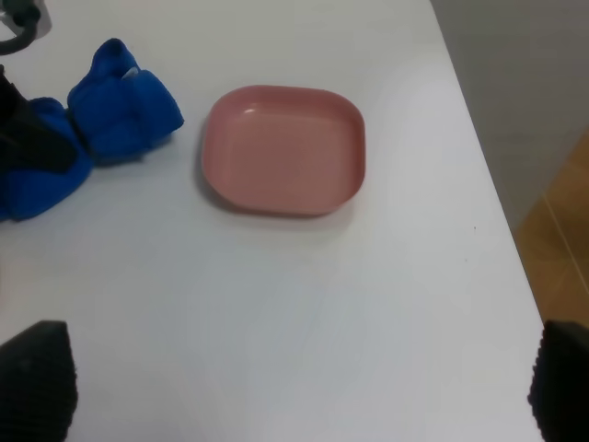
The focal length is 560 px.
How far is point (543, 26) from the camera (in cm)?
87.6
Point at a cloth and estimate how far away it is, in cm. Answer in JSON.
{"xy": [114, 116], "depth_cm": 45.0}
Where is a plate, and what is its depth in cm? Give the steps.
Pixel: (282, 149)
Edge pixels: (202, 146), (364, 155)
Size in the image = √((364 − 202)² + (155 − 146)²) = 162 px
Real size ≈ 14.6 cm
Depth = focal length × real size ÷ size in the image = 560 × 14.6 ÷ 162 = 50.5 cm
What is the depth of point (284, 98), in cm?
54.2
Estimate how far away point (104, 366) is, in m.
0.380
